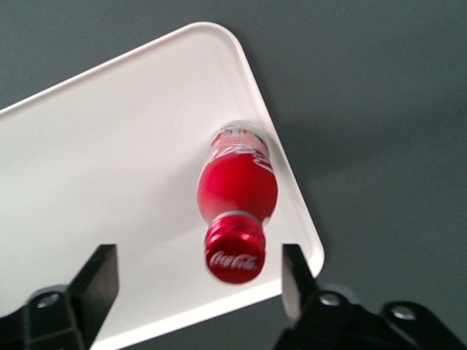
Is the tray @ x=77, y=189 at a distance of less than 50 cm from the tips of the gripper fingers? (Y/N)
Y
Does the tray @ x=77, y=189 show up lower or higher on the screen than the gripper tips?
higher
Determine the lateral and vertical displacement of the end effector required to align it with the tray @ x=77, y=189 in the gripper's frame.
12.2 cm left; 2.7 cm down
